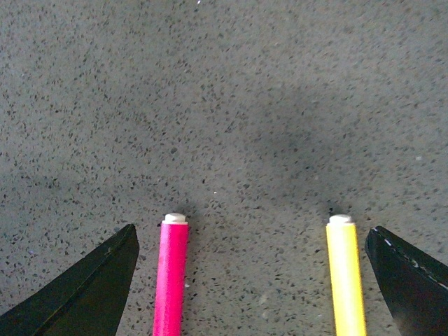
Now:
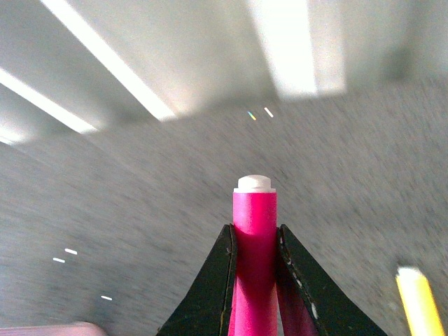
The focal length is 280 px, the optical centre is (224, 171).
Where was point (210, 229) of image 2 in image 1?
[106, 173]
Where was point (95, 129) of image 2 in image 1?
out of view
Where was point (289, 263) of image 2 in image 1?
on the gripper
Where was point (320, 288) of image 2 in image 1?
on the gripper
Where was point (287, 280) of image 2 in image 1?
on the gripper
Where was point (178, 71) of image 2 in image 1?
out of view
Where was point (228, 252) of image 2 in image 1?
on the gripper
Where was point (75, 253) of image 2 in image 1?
out of view
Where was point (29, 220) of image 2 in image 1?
out of view
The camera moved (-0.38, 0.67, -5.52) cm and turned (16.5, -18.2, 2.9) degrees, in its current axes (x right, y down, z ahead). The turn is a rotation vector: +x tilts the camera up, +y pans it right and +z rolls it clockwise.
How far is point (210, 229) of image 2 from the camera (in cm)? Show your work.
Match in image 1: (106, 173)
Lens distortion: small
Without the rotation = (106, 173) rotated by (-16.5, 18.2, -2.9) degrees = (201, 257)
Shift in y = 257 - 229 = 28 px
Pixels from centre = 257 - 171 = 86 px
Depth = (focal length * move down - pixels from centre * move ahead) / shift = (280 * 0.67 - 86 * (-5.52)) / 28 = (187.6 - (-474.72)) / 28 = 662.32 / 28 = 23.7 cm
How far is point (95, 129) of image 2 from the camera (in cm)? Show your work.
Match in image 1: out of view, so can't triangulate
Depth by eye: about 36.6 cm
